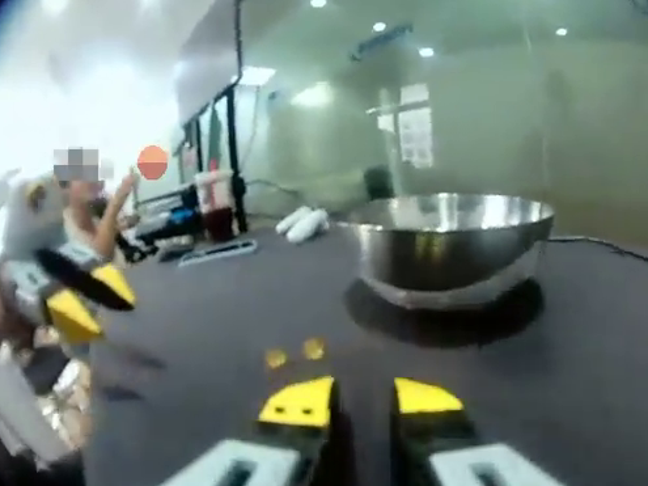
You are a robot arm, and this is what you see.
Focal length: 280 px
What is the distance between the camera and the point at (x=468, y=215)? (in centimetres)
Approximately 28.3 cm

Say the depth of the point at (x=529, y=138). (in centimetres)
Approximately 40.9 cm

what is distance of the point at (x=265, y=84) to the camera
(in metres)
Approximately 1.151 m

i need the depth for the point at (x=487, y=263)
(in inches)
Approximately 5.6 in

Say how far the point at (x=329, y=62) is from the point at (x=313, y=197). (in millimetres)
Approximately 515 mm

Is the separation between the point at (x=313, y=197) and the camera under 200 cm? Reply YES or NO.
YES

